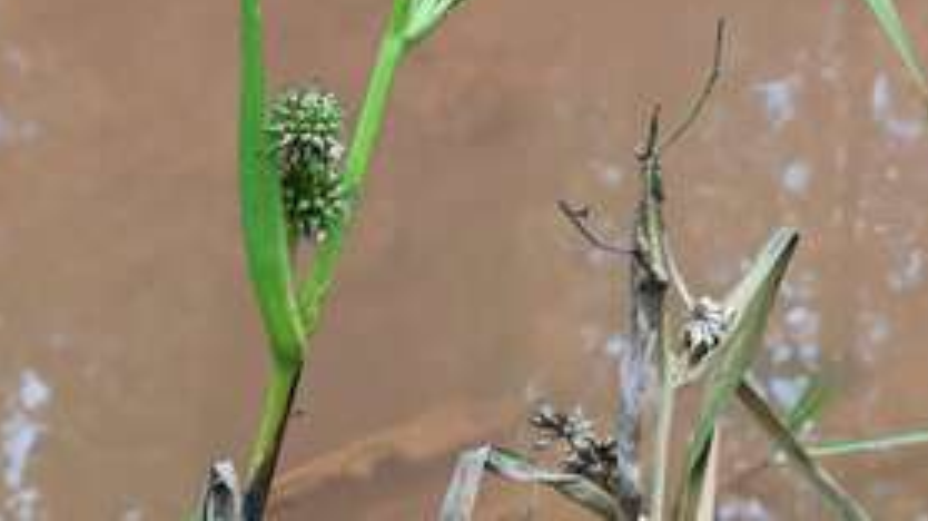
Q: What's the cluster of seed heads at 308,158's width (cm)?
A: 1.8 cm.
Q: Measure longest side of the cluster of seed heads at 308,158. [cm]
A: 4.2 cm.
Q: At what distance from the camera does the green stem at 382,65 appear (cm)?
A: 81.4 cm.
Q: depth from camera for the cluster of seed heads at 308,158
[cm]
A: 80.7 cm.
